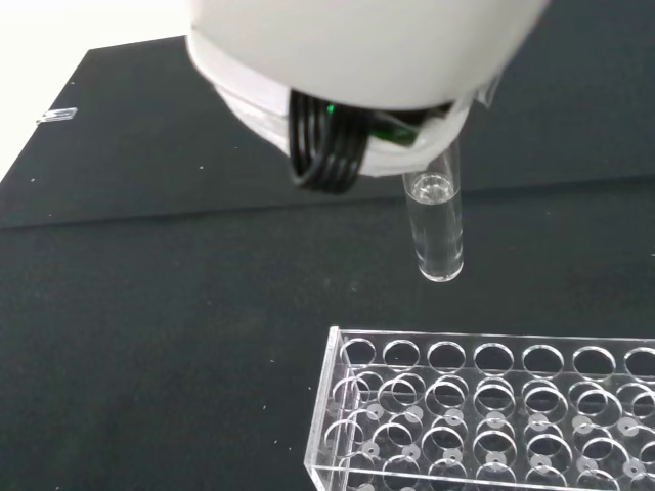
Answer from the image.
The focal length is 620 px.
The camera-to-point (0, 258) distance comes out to 20.6 in.
